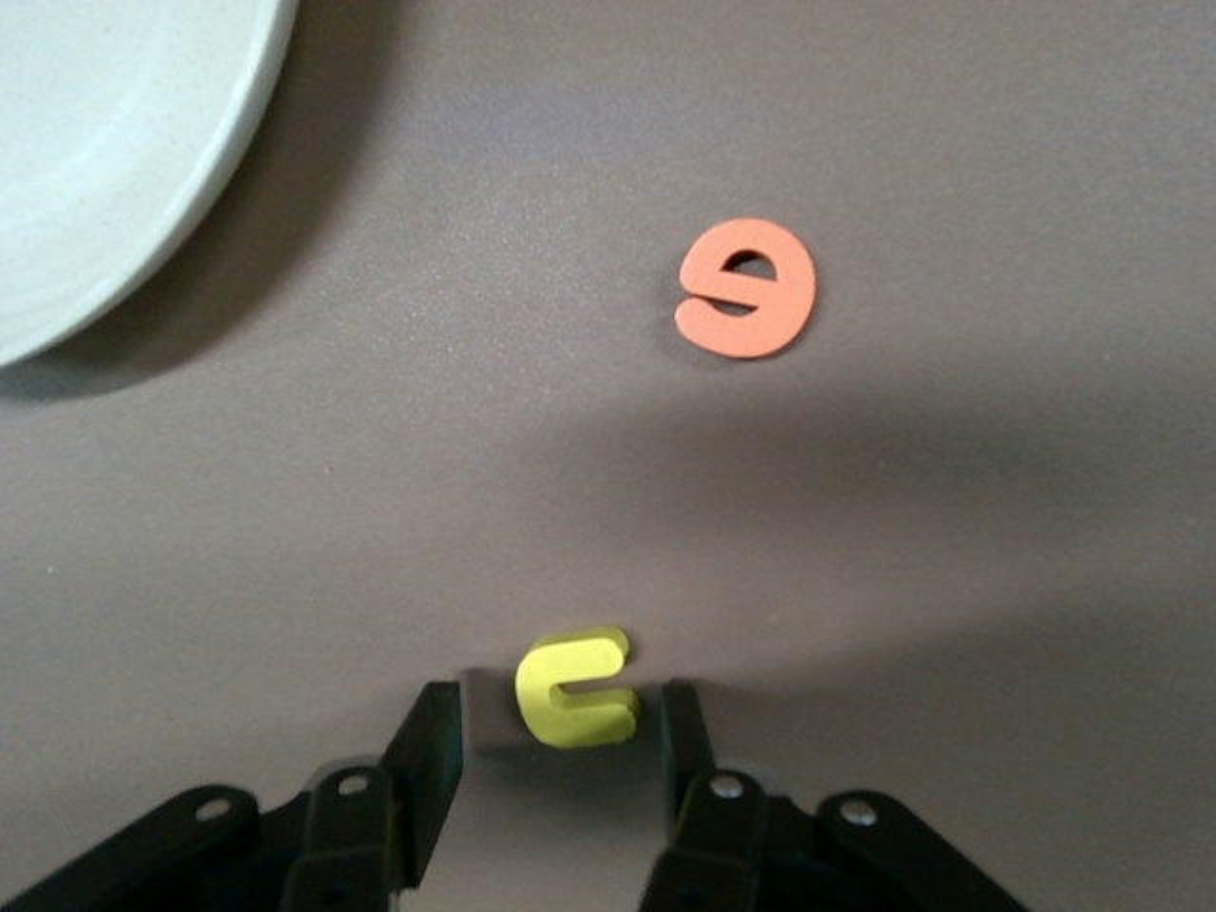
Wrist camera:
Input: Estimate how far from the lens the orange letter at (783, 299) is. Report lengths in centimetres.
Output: I'd say 13.7 cm.
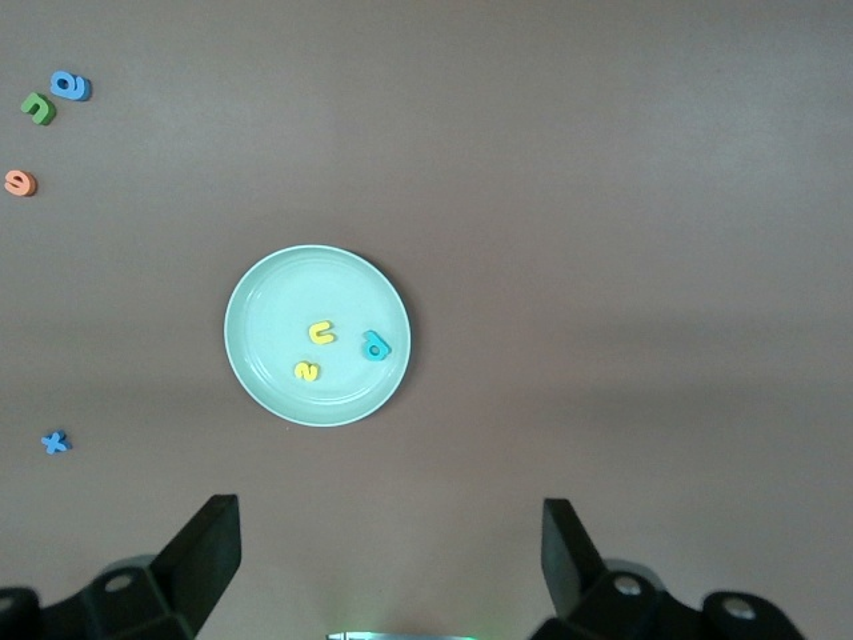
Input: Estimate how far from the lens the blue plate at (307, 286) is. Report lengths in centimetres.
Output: I'd say 55.4 cm.
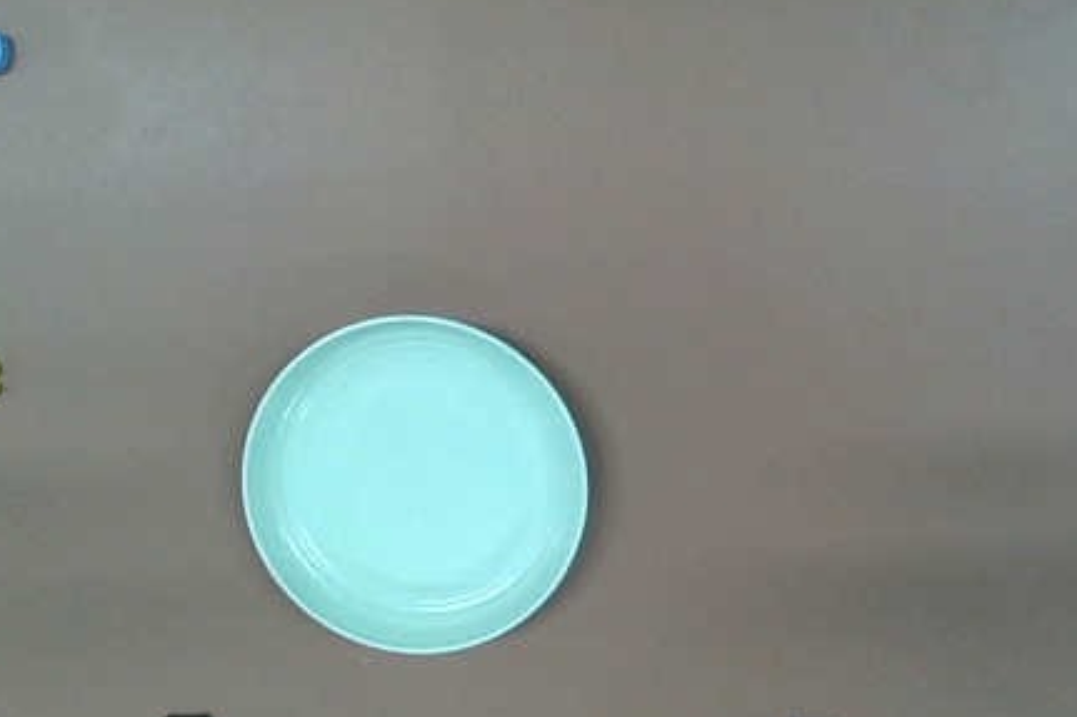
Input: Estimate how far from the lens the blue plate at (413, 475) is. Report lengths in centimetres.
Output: I'd say 57.4 cm.
